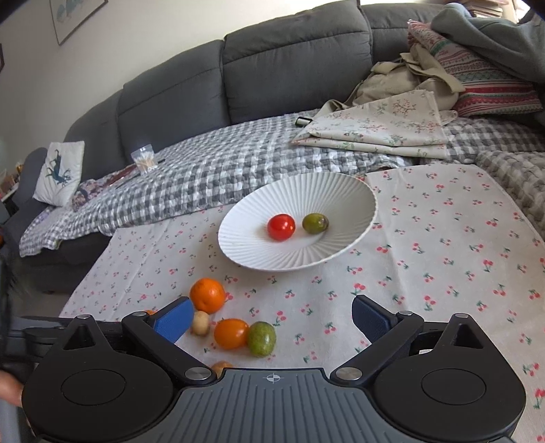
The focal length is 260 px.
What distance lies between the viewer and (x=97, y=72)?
3.669 feet

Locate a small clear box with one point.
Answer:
(144, 159)

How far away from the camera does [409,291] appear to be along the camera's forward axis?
0.23 m

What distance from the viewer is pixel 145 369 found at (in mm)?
53

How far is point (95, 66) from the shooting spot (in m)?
1.10

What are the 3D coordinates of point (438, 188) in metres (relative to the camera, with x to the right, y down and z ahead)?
(0.252, -0.054, 0.333)

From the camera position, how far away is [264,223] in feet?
1.27

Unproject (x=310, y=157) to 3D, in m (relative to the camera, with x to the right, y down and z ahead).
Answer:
(0.070, -0.121, 0.470)

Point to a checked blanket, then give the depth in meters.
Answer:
[205, 171], 0.539 meters

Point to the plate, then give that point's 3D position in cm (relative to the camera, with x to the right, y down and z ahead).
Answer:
[356,198], at (11.5, -3.2, 33.9)

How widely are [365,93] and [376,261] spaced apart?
54.2 centimetres

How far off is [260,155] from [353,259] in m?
0.32

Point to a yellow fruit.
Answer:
(222, 366)

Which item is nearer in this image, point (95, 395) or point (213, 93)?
point (95, 395)

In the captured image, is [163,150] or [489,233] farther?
[163,150]

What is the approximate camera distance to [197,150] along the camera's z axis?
747 mm

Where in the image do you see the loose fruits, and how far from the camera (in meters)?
(231,333), 0.233 meters

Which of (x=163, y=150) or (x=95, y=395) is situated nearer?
(x=95, y=395)

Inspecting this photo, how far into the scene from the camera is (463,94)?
41.8 centimetres

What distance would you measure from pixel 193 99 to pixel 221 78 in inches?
5.60

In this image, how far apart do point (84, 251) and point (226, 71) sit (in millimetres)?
852

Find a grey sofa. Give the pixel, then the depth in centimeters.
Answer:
(291, 67), 80.3 centimeters

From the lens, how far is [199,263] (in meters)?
0.38
